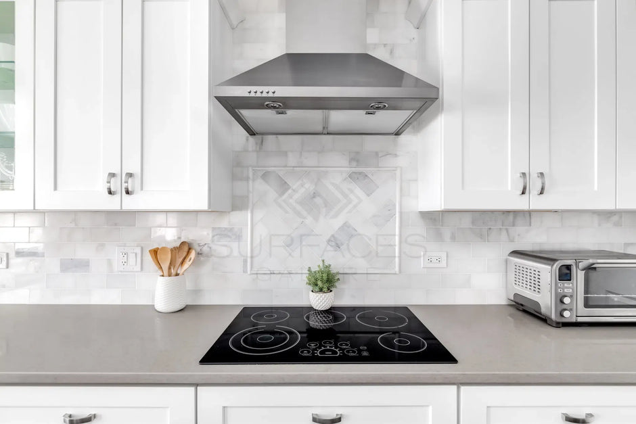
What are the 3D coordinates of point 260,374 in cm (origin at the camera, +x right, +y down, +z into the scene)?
(-18, 51, 100)

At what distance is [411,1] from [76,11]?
152cm

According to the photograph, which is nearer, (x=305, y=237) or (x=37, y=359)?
(x=37, y=359)

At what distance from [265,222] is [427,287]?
935 mm

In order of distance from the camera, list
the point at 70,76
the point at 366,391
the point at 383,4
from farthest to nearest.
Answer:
the point at 383,4
the point at 70,76
the point at 366,391

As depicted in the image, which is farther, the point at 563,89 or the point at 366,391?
the point at 563,89

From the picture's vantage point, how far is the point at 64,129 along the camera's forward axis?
4.51 feet

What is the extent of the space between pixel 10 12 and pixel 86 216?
3.09 ft

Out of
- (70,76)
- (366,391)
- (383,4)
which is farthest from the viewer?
(383,4)

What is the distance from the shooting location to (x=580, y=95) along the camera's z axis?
1.38 meters

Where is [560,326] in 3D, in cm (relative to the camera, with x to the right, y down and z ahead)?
(104, 49, 139)

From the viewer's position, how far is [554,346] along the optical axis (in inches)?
47.1

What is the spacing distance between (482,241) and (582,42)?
3.21 feet

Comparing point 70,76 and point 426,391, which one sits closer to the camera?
point 426,391

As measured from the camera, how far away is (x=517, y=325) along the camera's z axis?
1.42 meters

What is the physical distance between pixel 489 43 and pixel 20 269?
2.54m

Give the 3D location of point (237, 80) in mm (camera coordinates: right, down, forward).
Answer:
(-306, -500, 1226)

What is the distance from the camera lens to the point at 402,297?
5.66 feet

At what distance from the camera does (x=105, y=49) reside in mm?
1360

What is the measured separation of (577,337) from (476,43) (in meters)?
1.27

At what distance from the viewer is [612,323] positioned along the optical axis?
1.42m

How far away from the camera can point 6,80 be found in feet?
4.62

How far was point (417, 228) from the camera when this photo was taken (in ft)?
5.68
